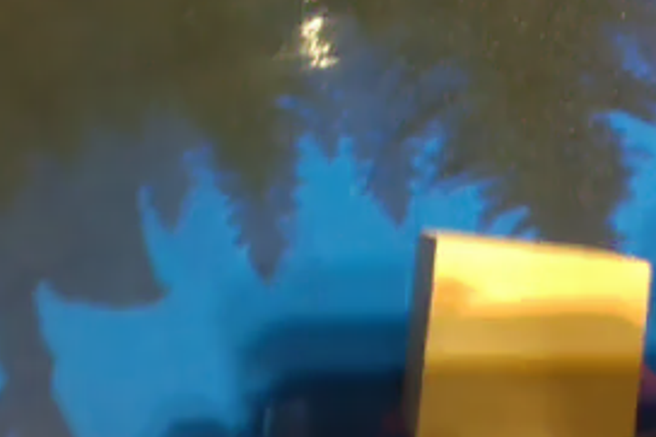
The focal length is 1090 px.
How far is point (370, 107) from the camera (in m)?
0.30
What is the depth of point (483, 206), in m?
0.30
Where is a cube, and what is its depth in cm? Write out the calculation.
Pixel: (526, 310)
Edges: (410, 339), (641, 364)
Size in pixels = sqrt((641 - 410)^2 + (364 - 339)^2) = 232 px
True size: about 5.4 cm
Distance from the camera = focal length * true size / size in pixels = 1090 * 5.4 / 232 = 25.4 cm
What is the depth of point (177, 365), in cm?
30.2
